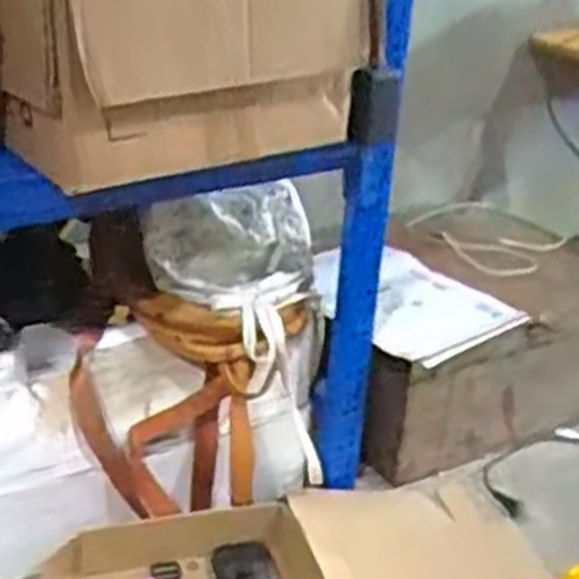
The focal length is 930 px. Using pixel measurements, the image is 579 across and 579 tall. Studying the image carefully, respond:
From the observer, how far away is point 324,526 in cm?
119.1

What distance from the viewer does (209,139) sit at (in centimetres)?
86.3

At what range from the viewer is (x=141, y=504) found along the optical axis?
1.128 metres

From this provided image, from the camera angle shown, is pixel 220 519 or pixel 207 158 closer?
pixel 207 158

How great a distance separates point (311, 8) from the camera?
3.005 ft

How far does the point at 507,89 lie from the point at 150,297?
85.0 centimetres

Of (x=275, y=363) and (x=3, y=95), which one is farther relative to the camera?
(x=275, y=363)

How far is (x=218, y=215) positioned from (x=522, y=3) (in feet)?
2.332

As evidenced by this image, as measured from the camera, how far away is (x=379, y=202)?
1117 millimetres

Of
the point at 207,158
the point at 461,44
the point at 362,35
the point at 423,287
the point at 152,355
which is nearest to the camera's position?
the point at 207,158

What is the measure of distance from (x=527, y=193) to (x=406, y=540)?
31.47 inches

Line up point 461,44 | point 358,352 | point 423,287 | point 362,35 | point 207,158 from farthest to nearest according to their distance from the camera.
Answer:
1. point 461,44
2. point 423,287
3. point 358,352
4. point 362,35
5. point 207,158

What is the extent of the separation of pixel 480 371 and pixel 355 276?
24.3cm

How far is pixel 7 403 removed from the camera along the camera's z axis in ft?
3.421

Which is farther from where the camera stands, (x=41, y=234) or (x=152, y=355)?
(x=41, y=234)

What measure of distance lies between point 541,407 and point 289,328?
1.564 ft

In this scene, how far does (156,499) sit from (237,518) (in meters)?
0.104

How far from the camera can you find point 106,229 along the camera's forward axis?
1241mm

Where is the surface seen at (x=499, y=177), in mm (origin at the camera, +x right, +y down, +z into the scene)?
(382, -202, 1774)

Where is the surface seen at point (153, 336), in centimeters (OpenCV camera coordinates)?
(-16.3, 5.7, 110.8)

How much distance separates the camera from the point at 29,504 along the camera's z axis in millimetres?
1066

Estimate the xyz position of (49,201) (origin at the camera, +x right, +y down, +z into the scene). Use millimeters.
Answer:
(-233, -86, 902)

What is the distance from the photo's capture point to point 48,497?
1.076m
